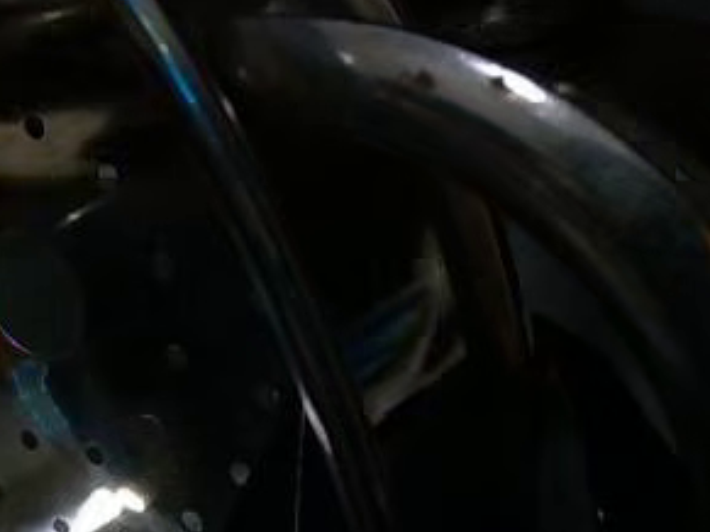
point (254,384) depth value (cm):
14
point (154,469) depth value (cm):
16
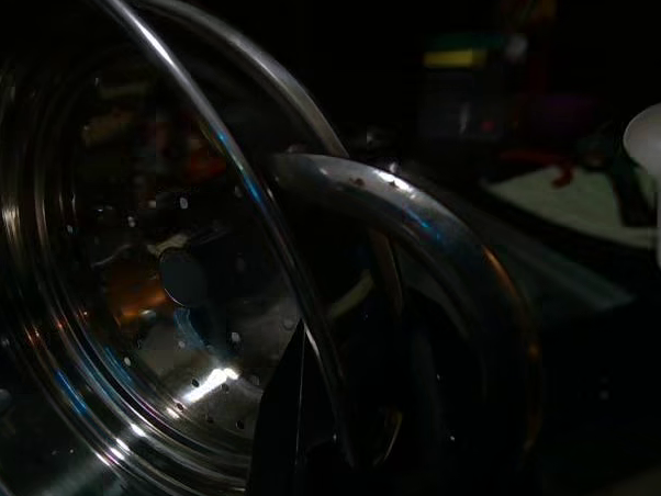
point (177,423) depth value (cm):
16
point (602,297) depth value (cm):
32
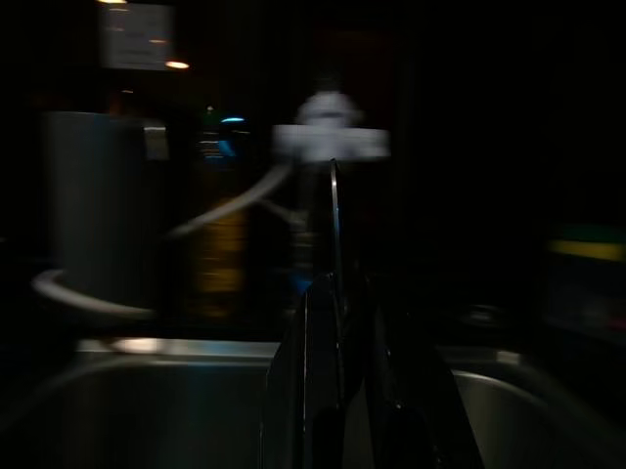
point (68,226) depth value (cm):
44
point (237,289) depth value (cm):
52
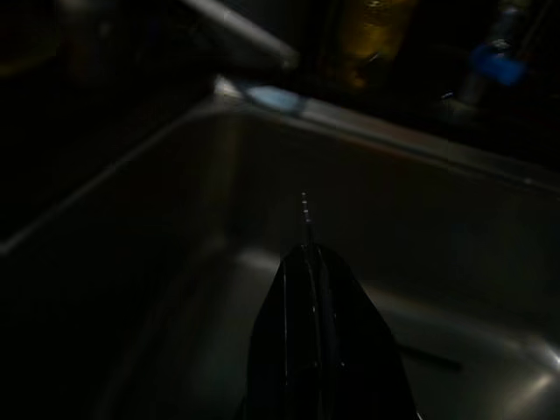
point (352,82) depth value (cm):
38
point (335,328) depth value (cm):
7
